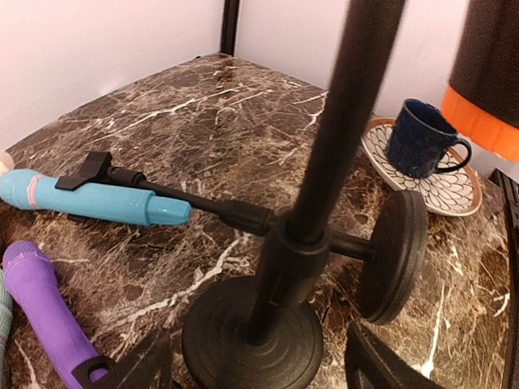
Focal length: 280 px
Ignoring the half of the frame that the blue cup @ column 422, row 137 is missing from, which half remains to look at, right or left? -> Right.
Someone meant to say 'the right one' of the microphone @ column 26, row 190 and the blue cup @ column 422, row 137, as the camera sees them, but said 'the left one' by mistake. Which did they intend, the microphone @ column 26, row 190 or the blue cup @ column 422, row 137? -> The blue cup.
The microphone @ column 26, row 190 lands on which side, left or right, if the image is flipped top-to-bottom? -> Left.
